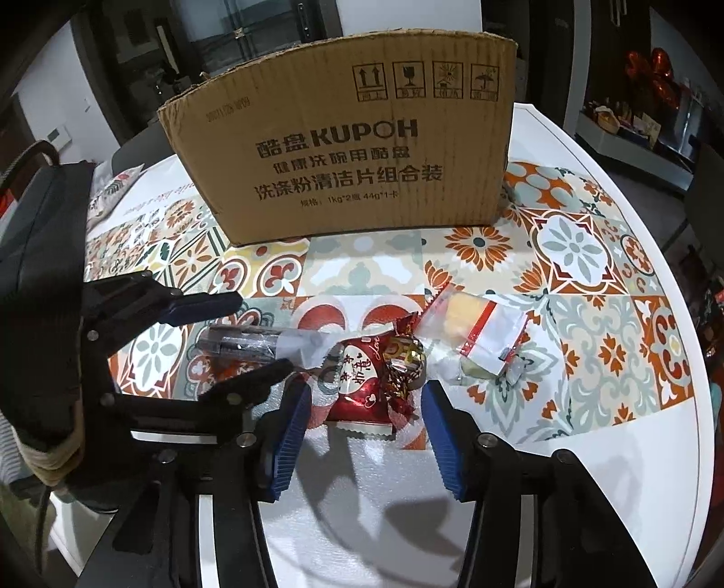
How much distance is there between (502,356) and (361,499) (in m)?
0.109

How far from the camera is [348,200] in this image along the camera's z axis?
0.630ft

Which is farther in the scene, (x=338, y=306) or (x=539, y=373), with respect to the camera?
(x=338, y=306)

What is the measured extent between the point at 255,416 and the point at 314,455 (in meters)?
0.045

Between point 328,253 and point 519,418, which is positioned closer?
point 519,418

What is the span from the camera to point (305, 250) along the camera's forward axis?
22.2cm

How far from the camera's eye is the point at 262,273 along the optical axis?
217 millimetres

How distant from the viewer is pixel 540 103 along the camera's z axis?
187.5cm

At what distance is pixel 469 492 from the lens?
6.4 cm

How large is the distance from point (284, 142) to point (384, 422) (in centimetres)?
17.5

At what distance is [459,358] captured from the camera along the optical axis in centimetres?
14.8

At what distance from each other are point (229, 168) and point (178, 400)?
0.510ft

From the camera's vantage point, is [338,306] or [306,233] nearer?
[338,306]

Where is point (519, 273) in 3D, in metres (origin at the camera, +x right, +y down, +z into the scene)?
(0.112, -0.028, 0.181)

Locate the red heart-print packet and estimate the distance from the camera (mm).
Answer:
(367,389), 138 mm

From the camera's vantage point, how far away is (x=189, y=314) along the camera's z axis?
0.145 m

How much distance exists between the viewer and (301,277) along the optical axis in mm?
208

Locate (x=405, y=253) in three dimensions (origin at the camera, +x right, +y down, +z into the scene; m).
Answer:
(0.029, -0.044, 0.205)
